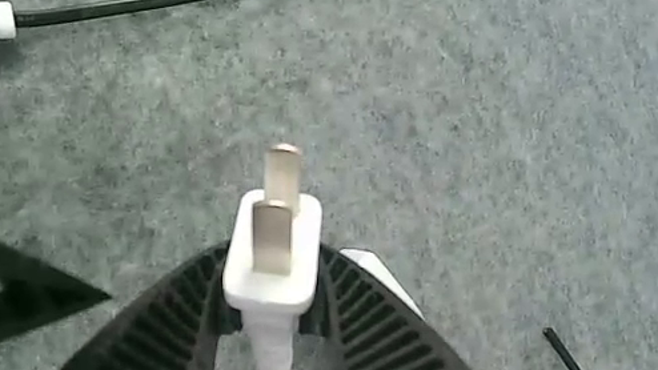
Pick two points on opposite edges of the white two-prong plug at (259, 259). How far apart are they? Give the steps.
True size: about 1.7 cm
Endpoints: (228, 253), (317, 270)
Apparent size = sqrt((317 - 228)^2 + (270 - 253)^2) = 91 px
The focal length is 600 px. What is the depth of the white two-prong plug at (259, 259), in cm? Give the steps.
Distance from the camera = focal length * true size / apparent size = 600 * 1.7 / 91 = 11.2 cm
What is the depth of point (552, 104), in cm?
32.2
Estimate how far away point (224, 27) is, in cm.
24.3
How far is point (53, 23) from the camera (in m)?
0.21
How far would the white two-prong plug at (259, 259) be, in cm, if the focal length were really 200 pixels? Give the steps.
Distance from the camera = focal length * true size / apparent size = 200 * 1.7 / 91 = 3.7 cm
